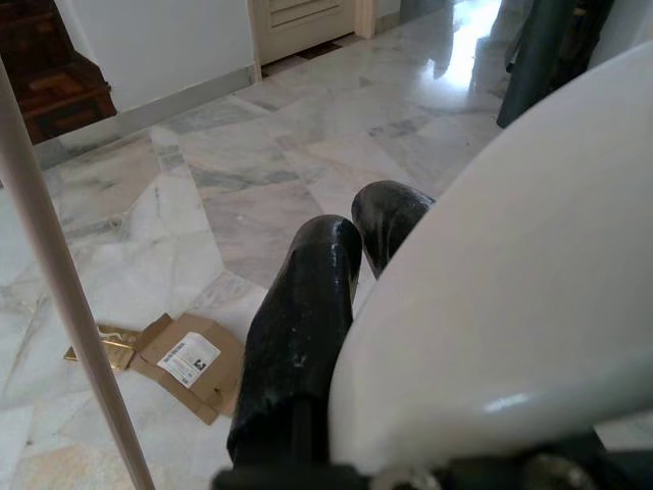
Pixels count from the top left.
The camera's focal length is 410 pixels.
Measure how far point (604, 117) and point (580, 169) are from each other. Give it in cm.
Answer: 1 cm
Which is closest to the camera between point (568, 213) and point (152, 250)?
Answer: point (568, 213)
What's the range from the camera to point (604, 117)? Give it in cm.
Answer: 7 cm
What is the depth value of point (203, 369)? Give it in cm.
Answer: 79 cm
